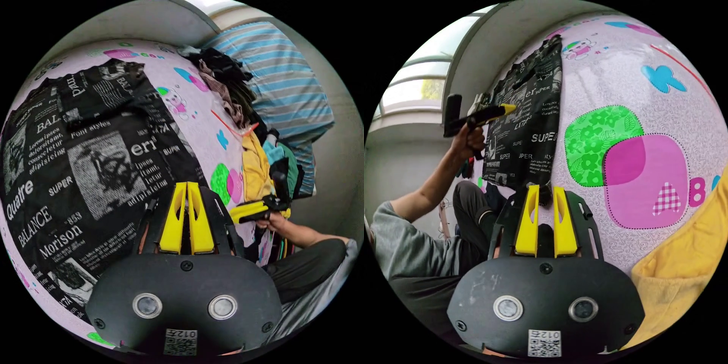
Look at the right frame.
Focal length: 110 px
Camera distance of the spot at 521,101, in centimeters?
About 29.4 centimeters from the camera.

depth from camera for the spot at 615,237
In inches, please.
Roughly 5.4 inches from the viewpoint.

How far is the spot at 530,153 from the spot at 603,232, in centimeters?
Just about 23.6 centimeters.

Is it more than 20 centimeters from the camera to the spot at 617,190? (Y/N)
N

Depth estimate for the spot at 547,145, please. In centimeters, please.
The spot at 547,145 sits about 22.5 centimeters away.

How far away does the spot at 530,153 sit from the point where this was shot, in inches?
The spot at 530,153 sits about 10.3 inches away.

